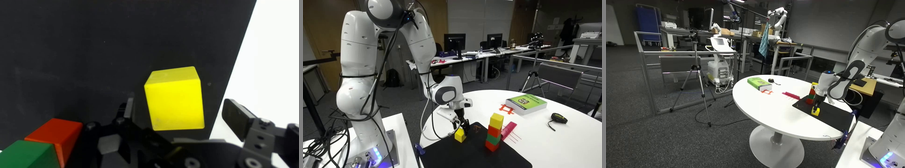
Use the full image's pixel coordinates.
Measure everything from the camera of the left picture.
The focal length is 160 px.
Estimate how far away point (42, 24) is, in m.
0.20
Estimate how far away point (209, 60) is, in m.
0.18
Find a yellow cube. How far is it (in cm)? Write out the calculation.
Position in the image: (175, 102)
Opposite edges: (147, 102), (202, 97)
Span in the image = √((202 - 147)² + (102 - 97)²) = 55 px
Real span ≈ 4.9 cm
Depth = focal length · real span / span in the image = 160 · 4.9 / 55 = 14.3 cm
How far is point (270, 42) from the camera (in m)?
0.16
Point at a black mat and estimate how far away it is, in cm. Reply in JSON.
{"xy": [81, 46], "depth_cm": 19.7}
